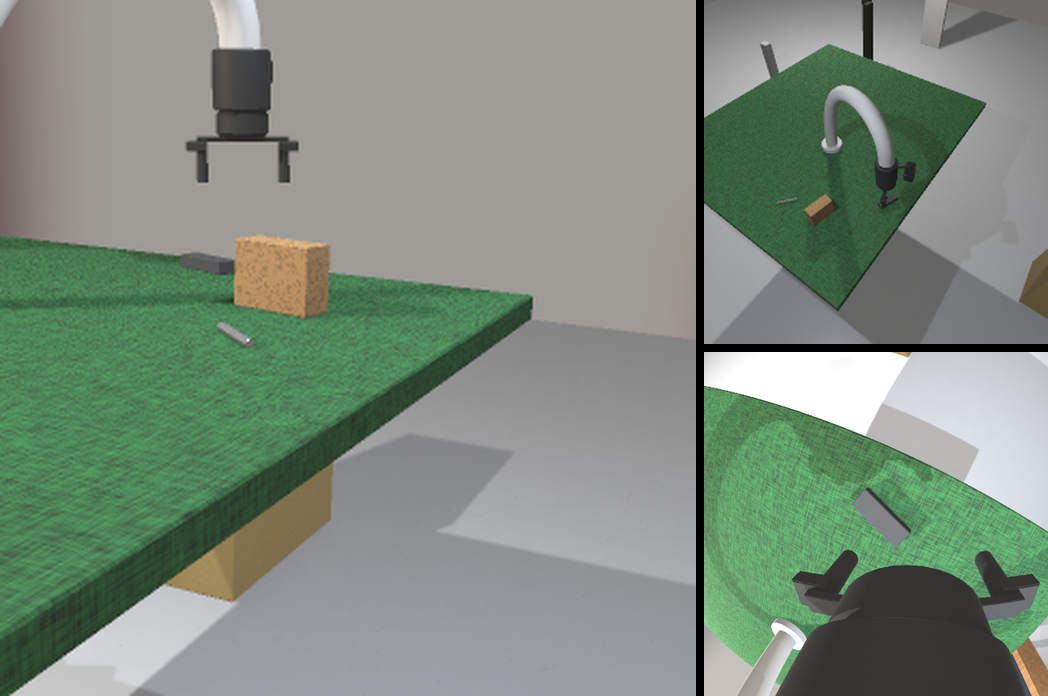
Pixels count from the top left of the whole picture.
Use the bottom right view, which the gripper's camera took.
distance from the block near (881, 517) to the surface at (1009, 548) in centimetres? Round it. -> 19 centimeters
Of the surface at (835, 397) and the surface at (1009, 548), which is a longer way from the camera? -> the surface at (835, 397)
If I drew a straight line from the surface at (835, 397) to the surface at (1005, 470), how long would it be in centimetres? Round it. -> 120 centimeters
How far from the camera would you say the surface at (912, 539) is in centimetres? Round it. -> 24 centimeters
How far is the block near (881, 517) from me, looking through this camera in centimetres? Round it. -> 22 centimeters
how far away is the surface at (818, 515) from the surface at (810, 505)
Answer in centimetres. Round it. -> 2 centimeters
